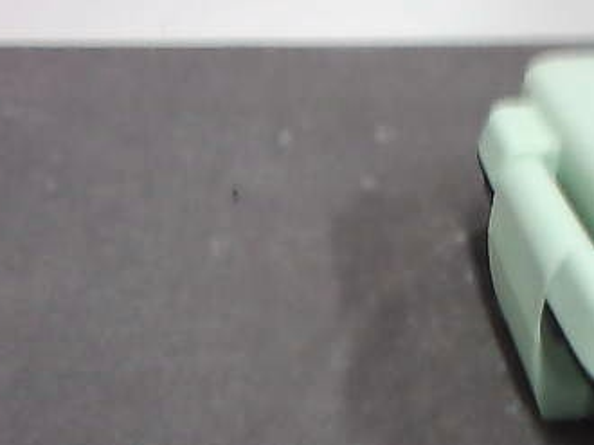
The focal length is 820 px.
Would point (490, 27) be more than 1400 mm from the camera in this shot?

nope

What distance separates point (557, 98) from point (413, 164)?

roughly 155 mm

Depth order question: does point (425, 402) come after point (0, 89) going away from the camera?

nope

